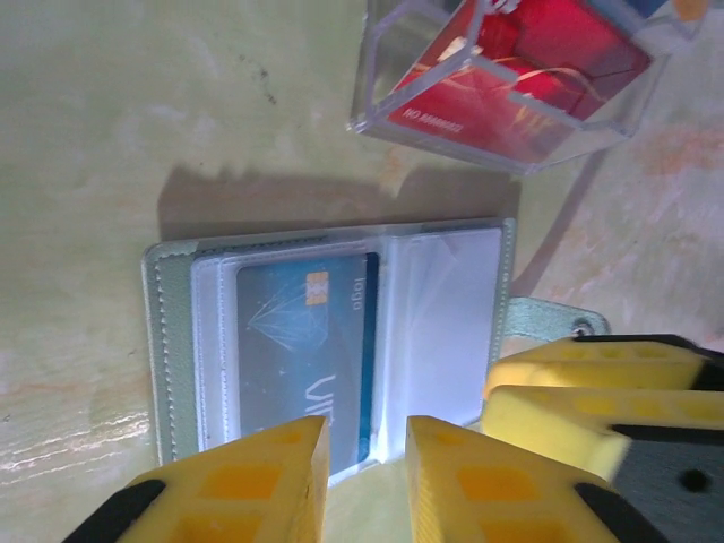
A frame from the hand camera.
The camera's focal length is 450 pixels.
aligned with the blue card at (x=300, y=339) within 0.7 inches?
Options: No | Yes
No
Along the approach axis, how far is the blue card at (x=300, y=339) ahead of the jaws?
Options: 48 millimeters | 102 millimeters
48 millimeters
